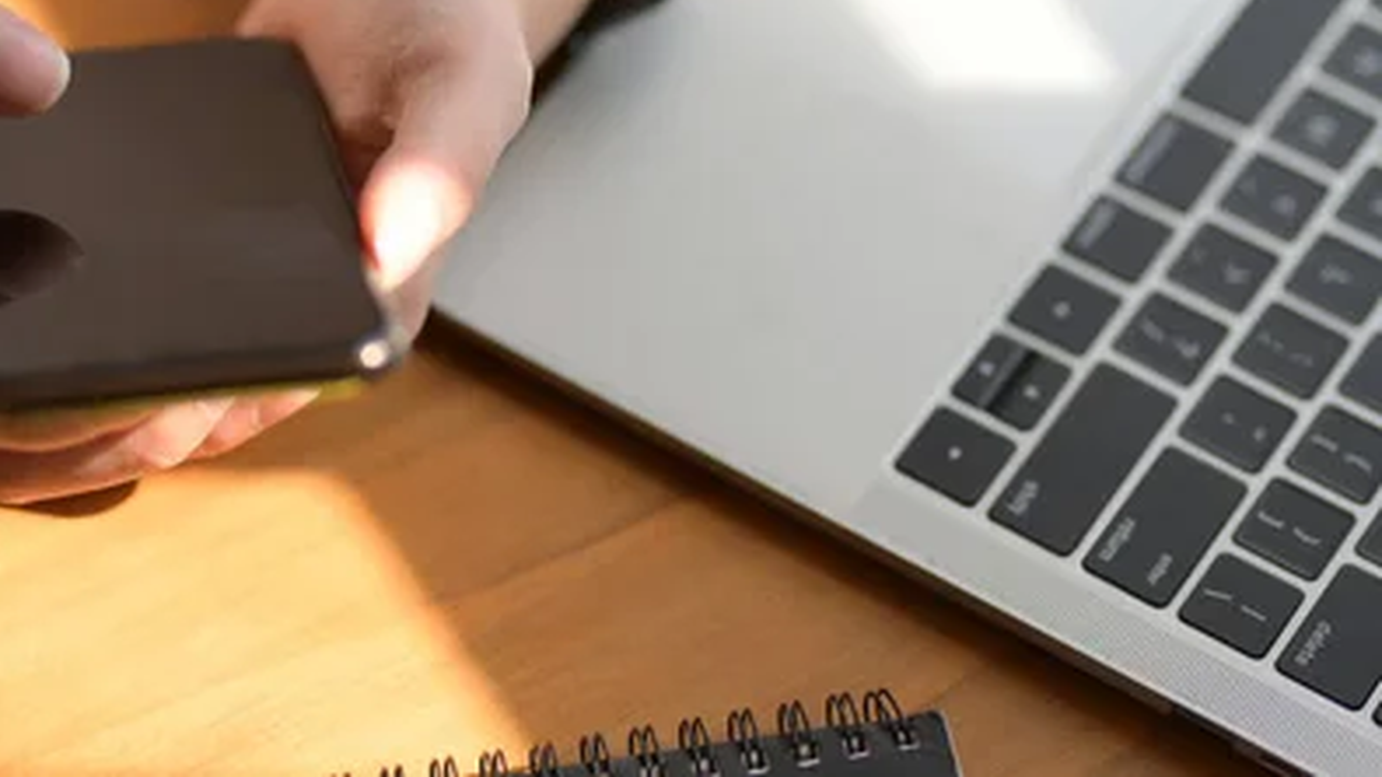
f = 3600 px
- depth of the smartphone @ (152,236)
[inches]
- Approximately 21.8 in.
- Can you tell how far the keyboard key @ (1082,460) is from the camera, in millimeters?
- Approximately 593 mm.
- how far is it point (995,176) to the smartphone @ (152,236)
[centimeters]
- Approximately 16.4 cm.
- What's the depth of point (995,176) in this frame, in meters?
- Approximately 0.631 m.
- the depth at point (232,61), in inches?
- Approximately 23.7 in.
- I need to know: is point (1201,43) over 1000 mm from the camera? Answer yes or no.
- No.
